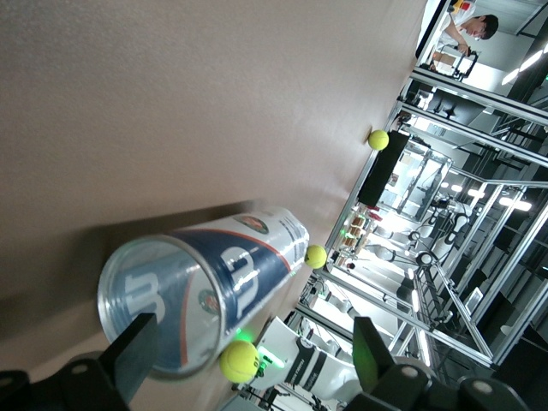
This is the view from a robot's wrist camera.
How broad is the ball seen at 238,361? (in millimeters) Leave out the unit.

66

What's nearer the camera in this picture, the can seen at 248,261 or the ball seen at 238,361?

can

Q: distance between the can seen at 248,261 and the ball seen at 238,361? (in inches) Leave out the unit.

16.1

